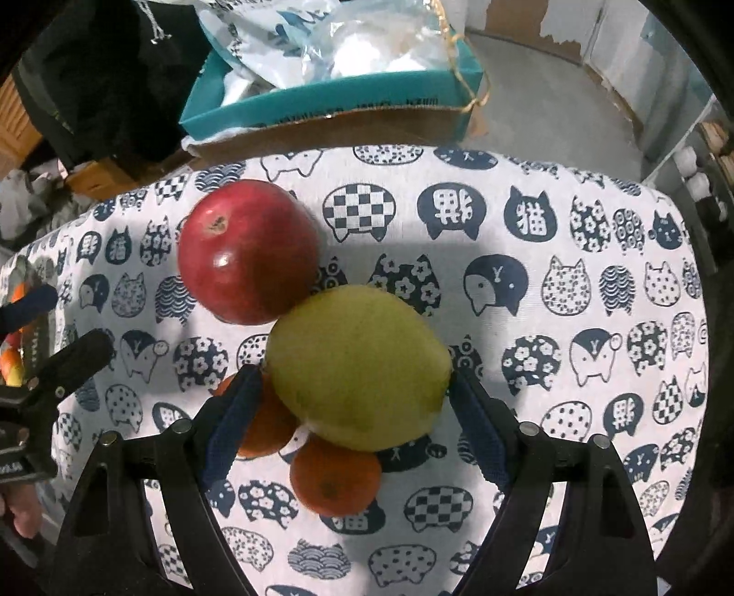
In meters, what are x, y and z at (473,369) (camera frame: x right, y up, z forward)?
(0.066, -0.041, 0.144)

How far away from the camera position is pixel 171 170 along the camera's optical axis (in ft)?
1.871

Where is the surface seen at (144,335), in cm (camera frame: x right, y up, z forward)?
(-15.1, -2.8, 16.2)

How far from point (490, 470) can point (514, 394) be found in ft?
0.277

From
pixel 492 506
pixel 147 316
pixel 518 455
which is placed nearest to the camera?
pixel 518 455

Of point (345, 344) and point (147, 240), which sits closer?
point (345, 344)

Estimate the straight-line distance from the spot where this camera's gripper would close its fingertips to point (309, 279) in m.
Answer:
0.050

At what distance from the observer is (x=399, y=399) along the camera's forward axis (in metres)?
0.094

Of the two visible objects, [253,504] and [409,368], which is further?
[253,504]

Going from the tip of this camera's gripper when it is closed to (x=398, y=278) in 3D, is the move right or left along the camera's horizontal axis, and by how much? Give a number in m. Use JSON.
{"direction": "right", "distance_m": 0.023}

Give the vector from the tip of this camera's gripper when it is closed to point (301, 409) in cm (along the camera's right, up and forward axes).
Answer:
(-2.1, -0.6, -2.9)

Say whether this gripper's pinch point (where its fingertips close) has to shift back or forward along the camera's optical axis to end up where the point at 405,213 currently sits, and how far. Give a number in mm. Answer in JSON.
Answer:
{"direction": "forward", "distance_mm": 23}

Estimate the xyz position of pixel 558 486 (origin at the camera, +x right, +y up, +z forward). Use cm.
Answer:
(12.9, -12.0, 11.3)

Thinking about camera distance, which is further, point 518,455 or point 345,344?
point 345,344

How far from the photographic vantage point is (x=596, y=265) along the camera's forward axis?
0.444 ft

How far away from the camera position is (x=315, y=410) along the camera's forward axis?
0.318 feet

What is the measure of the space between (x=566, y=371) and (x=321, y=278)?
161 millimetres

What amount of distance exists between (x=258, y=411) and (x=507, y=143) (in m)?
0.828

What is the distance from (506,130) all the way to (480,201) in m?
0.738

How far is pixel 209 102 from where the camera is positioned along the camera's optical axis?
0.931 feet

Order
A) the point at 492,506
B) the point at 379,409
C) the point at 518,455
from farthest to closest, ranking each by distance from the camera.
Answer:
the point at 492,506, the point at 379,409, the point at 518,455

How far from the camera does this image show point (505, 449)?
2.53 inches

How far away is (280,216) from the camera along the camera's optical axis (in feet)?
0.368

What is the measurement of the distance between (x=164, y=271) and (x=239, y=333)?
7.9 cm

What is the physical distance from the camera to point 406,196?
15.2cm

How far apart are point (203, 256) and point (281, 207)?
0.129 feet

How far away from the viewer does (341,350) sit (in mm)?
96
